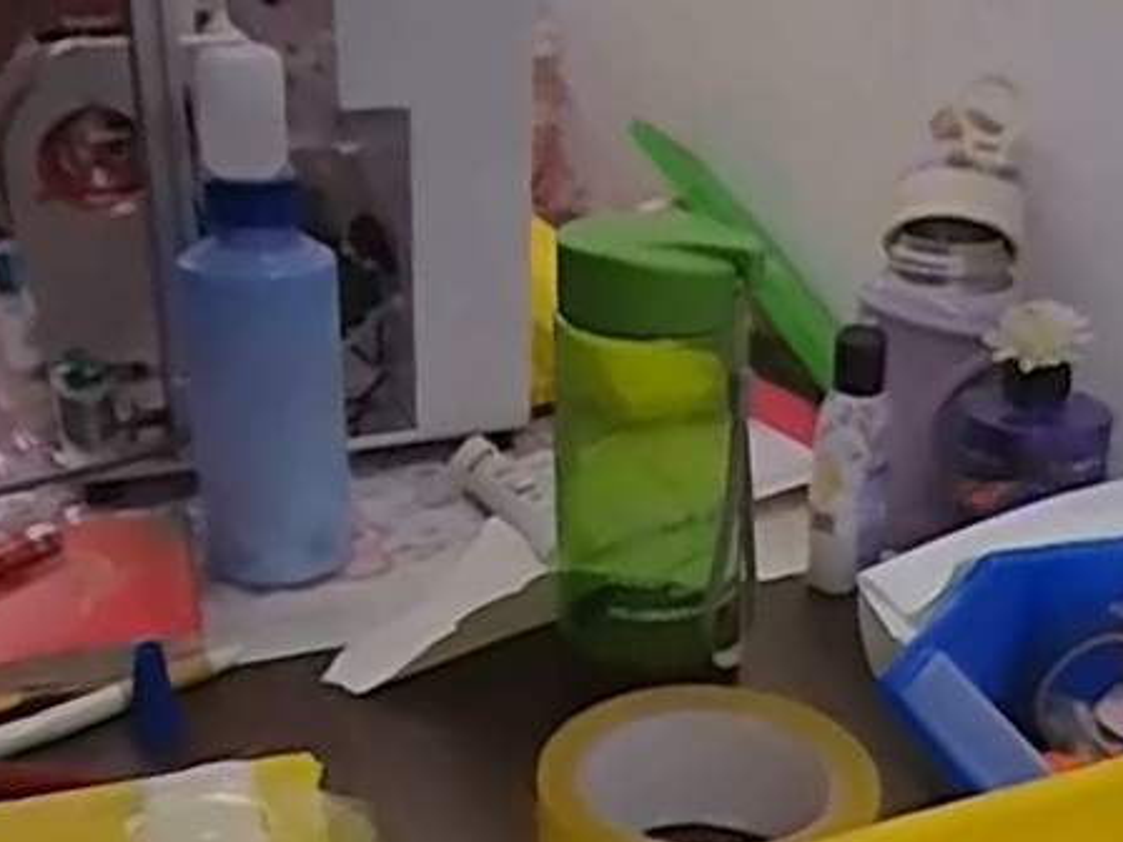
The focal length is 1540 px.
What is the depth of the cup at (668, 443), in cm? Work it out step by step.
Opposite edges: (660, 210), (650, 678)
True span ≈ 16.8 cm
Apparent span = √((660 − 650)² + (678 − 210)²) = 468 px
Depth = focal length × true span / apparent span = 1540 × 16.8 / 468 = 55.3 cm
